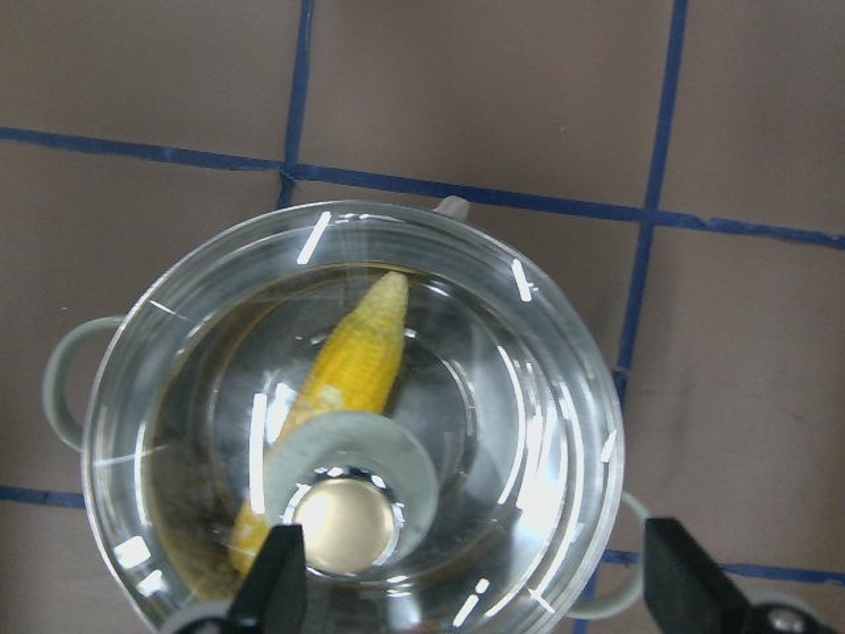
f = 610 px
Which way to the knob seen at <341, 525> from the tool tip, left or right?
It's left for the knob seen at <341, 525>.

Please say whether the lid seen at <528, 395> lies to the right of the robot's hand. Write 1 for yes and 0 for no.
1

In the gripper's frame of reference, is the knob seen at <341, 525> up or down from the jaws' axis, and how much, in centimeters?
The gripper should go 2.1 cm down.

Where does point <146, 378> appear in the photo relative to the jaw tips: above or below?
Point <146, 378> appears above the jaw tips in the photo.

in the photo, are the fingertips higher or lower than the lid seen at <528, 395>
The fingertips are lower in the photo.

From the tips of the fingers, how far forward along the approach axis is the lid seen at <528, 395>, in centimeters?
Around 17.5 cm to go.

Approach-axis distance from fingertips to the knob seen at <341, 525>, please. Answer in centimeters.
About 5.4 cm.

